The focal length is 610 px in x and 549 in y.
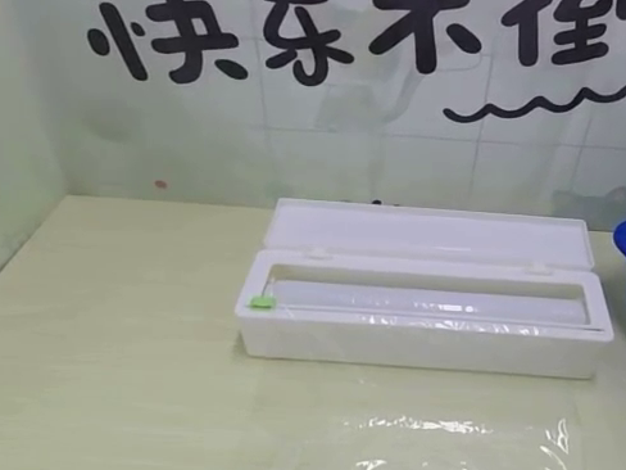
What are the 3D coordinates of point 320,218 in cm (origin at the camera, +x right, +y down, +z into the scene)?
(0.9, -1.9, 66.8)

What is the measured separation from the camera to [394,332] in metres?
0.565

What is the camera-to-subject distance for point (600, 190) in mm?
691

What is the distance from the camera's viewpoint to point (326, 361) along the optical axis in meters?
0.583

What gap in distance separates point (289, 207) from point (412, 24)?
25.2 cm

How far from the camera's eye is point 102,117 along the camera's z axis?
72.7 centimetres

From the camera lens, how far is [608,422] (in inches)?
21.63

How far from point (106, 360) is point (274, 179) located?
27.1 centimetres

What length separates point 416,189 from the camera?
28.92 inches

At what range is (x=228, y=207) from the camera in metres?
0.824

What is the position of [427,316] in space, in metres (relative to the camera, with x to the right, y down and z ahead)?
(0.105, 0.083, 0.567)

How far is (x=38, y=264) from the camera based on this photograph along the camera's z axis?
2.514 ft

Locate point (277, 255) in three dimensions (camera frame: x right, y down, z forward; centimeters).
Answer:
(-3.3, 2.2, 63.5)

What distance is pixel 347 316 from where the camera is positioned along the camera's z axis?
0.570 metres
